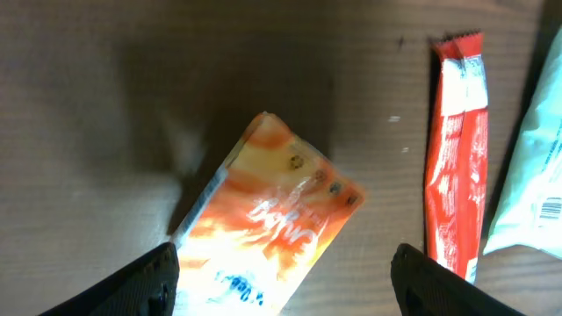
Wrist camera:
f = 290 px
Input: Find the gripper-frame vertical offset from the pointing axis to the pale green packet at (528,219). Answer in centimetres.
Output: down 2.7 cm
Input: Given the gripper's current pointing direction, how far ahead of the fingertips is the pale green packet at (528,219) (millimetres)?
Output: 55 mm
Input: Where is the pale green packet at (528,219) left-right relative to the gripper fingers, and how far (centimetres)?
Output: right 13.7 cm
